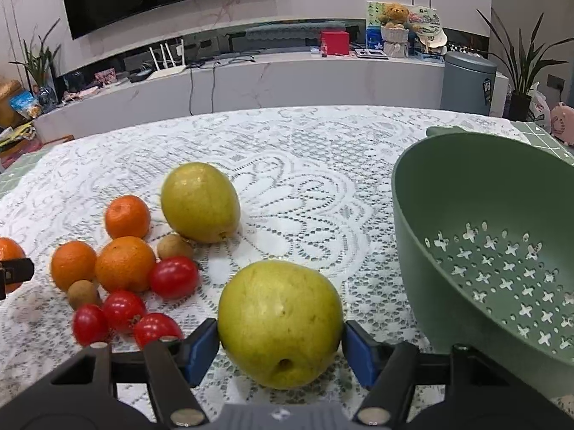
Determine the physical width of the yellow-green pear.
5.4 centimetres
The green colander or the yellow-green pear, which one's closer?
the yellow-green pear
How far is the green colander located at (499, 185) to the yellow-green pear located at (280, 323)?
21.0 centimetres
